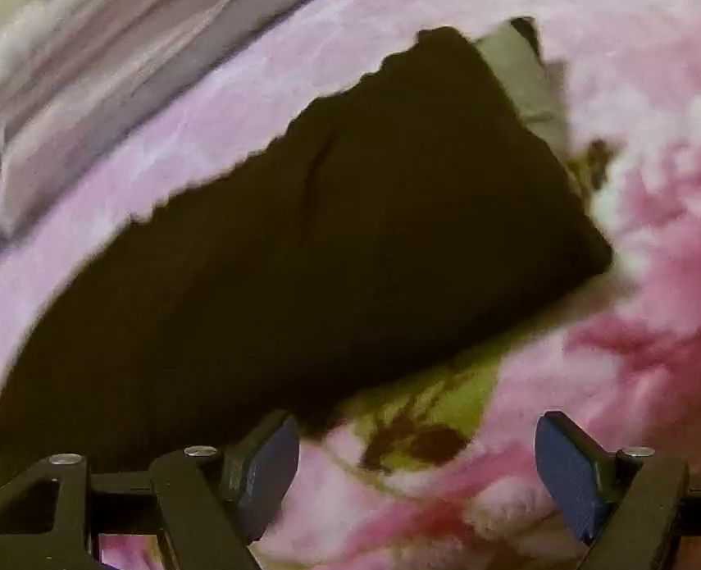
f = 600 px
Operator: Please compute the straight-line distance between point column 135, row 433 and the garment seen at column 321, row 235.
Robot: 13.1 cm
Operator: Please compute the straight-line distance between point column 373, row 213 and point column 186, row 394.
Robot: 11.8 cm
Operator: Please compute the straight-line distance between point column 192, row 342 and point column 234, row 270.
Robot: 4.5 cm
